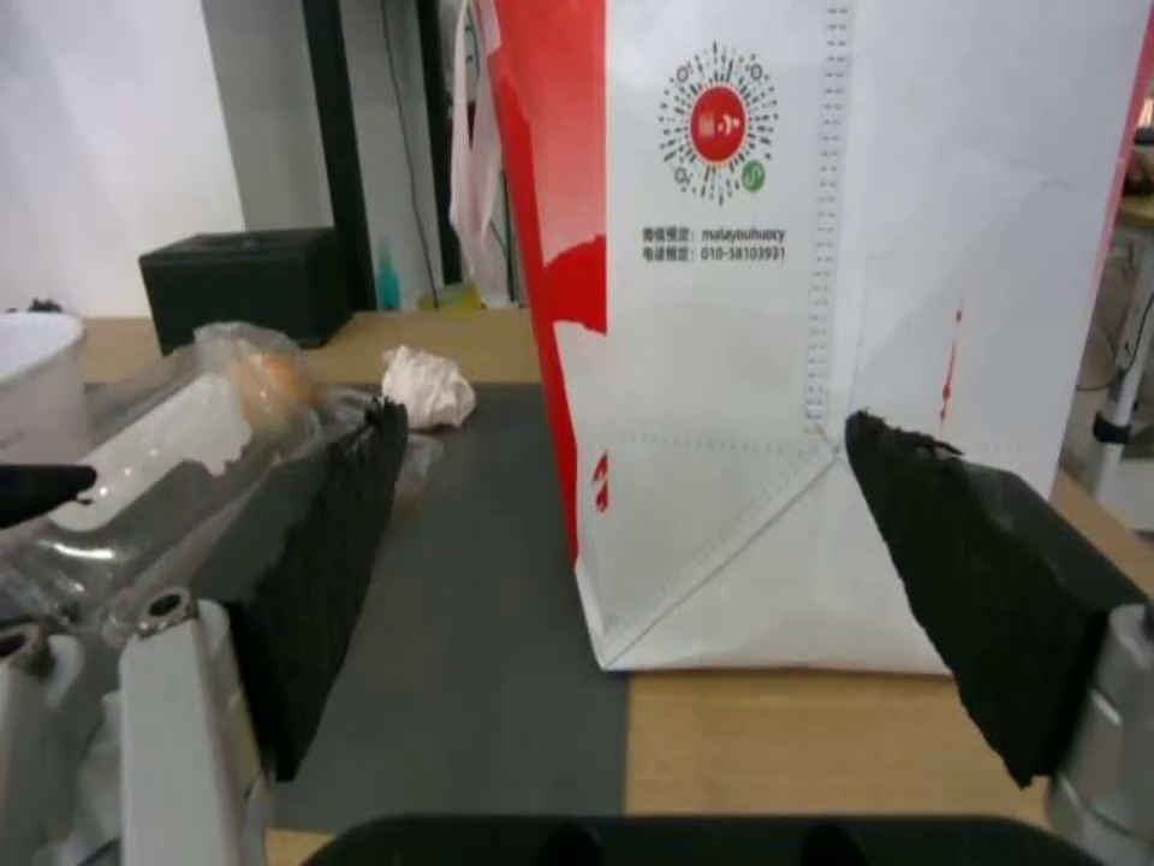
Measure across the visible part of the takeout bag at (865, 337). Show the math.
Real size ≈ 24.8 cm
Edges: (537, 337), (1086, 337)
Size in pixels = 1086 − 537 = 549 px
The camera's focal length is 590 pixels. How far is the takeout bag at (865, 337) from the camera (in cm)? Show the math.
Depth = focal length × real size ÷ size in pixels = 590 × 24.8 ÷ 549 = 26.7 cm
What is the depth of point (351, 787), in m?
0.27
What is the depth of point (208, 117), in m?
0.79
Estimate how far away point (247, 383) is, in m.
0.51
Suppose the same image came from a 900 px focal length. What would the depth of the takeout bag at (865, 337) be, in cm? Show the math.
Depth = focal length × real size ÷ size in pixels = 900 × 24.8 ÷ 549 = 40.7 cm
